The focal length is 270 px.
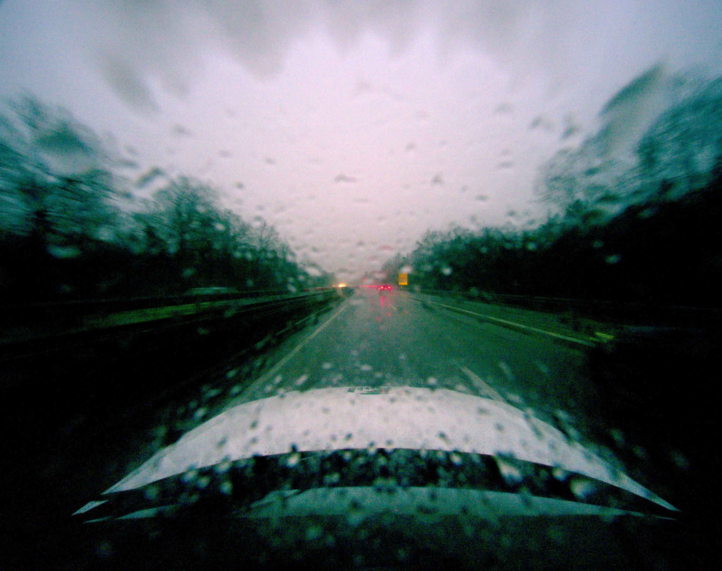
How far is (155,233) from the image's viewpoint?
41.4 meters

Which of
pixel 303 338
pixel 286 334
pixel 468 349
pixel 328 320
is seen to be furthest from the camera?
pixel 328 320

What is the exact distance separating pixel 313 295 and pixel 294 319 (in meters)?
8.59

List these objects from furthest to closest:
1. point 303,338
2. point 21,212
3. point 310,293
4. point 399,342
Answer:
point 21,212 → point 310,293 → point 303,338 → point 399,342

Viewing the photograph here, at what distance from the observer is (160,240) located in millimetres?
42060

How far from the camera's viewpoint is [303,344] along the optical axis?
713 centimetres

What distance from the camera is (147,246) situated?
4162 cm

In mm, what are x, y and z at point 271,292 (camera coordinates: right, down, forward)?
(-3721, 323, 10599)

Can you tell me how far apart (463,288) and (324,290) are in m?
13.2

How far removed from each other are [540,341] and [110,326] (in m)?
9.17

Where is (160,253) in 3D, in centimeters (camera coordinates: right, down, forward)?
(-3212, -471, 4229)

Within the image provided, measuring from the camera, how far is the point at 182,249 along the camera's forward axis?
4541 cm

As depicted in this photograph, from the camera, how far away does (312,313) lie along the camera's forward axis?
532 inches

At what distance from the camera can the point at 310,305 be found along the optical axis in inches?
704

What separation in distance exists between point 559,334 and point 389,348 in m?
5.32

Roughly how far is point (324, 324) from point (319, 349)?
4.09 metres

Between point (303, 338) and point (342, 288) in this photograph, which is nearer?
point (303, 338)

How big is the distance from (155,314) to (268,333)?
10.9 feet

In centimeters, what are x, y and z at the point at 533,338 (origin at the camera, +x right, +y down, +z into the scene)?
(469, 151, 756)

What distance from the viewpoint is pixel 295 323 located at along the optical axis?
10.4 m

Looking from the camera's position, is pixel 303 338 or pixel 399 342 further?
pixel 303 338

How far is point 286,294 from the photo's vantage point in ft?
42.8
